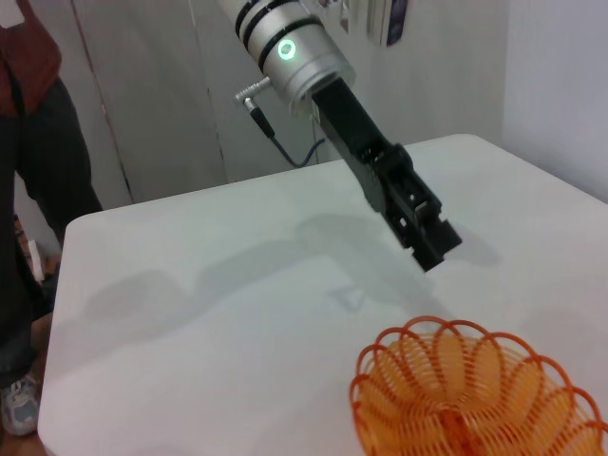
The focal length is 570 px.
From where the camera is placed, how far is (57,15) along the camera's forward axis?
5.325 feet

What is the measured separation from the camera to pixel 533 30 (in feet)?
2.484

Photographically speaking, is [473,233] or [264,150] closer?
[473,233]

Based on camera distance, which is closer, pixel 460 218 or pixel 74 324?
pixel 74 324

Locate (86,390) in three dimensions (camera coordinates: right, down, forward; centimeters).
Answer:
(-18.3, 13.2, 47.6)

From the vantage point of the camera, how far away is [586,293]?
535mm

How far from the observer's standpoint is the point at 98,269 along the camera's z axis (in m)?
0.645

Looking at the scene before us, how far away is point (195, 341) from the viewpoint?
519mm

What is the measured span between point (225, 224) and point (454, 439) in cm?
41.8

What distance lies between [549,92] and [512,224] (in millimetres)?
216

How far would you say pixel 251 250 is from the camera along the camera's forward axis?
652 millimetres

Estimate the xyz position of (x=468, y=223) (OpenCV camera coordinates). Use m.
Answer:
(0.182, -0.007, 0.664)

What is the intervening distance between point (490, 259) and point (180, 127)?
1.457m

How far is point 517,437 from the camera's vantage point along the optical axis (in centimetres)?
36.6

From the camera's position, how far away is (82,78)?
173.0 centimetres

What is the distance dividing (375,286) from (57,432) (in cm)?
30.4

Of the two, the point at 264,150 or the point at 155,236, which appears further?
the point at 264,150
